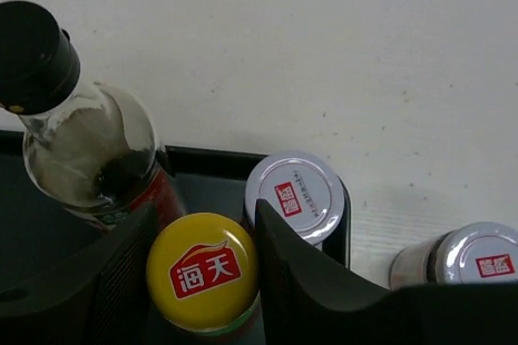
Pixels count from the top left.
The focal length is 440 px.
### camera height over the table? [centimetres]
around 35.9 centimetres

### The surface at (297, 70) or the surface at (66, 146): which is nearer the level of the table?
the surface at (297, 70)

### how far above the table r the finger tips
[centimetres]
around 21.3 centimetres

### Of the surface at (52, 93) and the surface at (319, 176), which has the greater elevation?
the surface at (52, 93)

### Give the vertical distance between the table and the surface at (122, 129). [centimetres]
around 18.6 centimetres

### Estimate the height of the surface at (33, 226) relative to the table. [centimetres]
around 0.0 centimetres

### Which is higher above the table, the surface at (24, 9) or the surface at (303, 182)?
the surface at (24, 9)

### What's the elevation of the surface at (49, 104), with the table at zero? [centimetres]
around 23.4 centimetres

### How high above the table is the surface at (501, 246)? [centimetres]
around 9.6 centimetres

